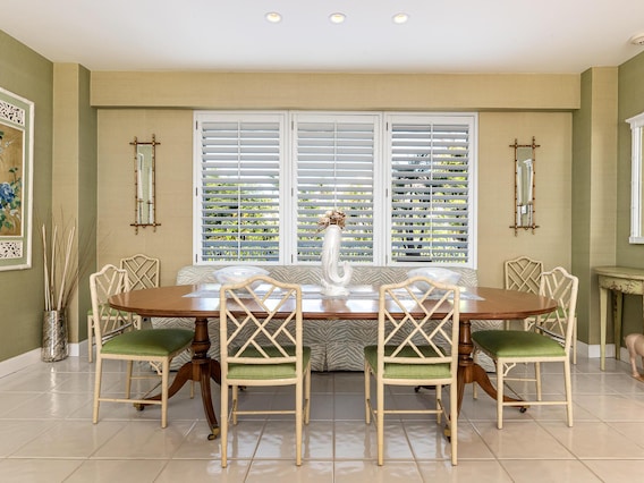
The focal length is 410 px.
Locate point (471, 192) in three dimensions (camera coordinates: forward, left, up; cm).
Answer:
(427, -156, 51)

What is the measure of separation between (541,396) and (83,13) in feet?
14.4

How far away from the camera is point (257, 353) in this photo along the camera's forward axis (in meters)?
2.29

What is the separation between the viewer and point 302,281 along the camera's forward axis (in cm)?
407

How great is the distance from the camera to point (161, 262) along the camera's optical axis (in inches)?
171

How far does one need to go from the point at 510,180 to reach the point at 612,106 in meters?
1.13

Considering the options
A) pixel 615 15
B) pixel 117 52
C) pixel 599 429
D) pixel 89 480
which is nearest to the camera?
pixel 89 480

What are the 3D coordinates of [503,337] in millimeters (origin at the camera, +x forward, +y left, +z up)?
(2586, -1153, -607)

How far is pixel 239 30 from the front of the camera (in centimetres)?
337

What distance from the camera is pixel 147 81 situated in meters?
4.19

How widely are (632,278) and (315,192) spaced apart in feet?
9.35

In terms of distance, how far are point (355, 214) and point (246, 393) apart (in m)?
2.09

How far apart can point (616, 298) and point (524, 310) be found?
2248mm

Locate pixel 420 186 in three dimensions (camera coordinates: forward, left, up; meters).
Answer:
(4.28, -1.02, 0.57)

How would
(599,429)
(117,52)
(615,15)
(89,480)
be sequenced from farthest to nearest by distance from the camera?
(117,52) > (615,15) > (599,429) > (89,480)

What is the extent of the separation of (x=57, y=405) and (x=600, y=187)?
4866mm

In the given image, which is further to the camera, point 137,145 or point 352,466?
point 137,145

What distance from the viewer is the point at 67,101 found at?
4.07 metres

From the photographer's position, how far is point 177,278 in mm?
4116

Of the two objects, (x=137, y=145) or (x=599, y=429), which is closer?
(x=599, y=429)

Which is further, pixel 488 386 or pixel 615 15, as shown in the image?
pixel 615 15

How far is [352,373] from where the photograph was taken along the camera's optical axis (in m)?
3.50

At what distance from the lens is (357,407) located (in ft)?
9.05
